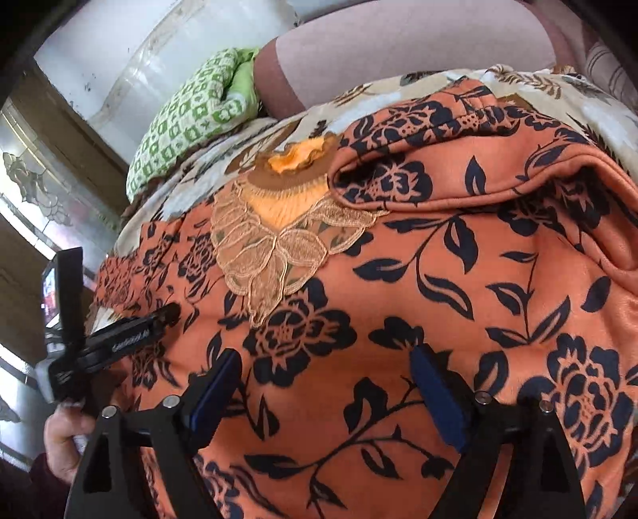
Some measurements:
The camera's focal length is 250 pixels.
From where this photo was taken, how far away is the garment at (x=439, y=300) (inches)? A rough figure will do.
4
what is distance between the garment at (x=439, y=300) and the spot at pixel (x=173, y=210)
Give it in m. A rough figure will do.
0.47
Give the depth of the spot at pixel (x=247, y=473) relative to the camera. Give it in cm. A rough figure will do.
9
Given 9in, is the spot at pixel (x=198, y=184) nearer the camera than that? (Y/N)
N.
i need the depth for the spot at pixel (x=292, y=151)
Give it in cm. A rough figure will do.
24
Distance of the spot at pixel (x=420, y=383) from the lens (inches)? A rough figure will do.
3
